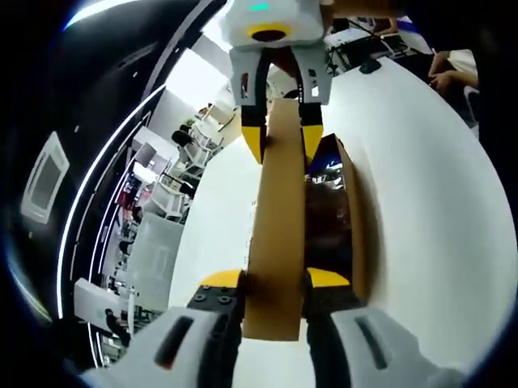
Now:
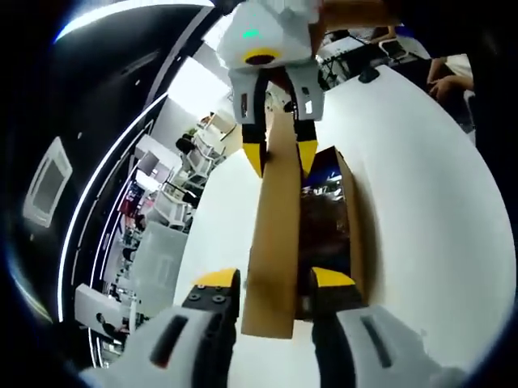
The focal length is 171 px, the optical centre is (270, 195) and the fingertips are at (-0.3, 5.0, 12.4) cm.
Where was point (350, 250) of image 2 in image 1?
[352, 241]
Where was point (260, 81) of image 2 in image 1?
[262, 61]
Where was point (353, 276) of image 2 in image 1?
[354, 270]
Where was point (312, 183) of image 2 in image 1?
[312, 171]
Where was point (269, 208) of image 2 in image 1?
[271, 197]
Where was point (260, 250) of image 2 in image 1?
[261, 244]
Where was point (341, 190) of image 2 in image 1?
[341, 179]
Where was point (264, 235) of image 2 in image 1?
[265, 226]
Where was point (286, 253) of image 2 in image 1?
[291, 246]
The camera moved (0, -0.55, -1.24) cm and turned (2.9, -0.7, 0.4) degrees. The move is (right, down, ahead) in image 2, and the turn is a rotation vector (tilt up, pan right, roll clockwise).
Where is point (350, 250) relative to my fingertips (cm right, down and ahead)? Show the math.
In image 1: (352, 241)
Lens distortion: too large to triangulate
Depth ≈ 19.8 cm
Right of the camera ≈ 10.4 cm
Down from the camera ≈ 7.1 cm
From the fingertips = (right, down, depth) - fingertips = (10.4, 7.1, 19.8) - (-0.3, 5.0, 12.4) = (10.7, 2.1, 7.4) cm
Between the fingers? no
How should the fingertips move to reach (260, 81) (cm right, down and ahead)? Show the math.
In image 1: (262, 61)
Lens distortion: too large to triangulate
Depth ≈ 15.1 cm
Right of the camera ≈ -1.1 cm
Down from the camera ≈ -12.1 cm
From the fingertips = (right, down, depth) - fingertips = (-1.1, -12.1, 15.1) - (-0.3, 5.0, 12.4) = (-0.8, -17.1, 2.7) cm
Between the fingers? no
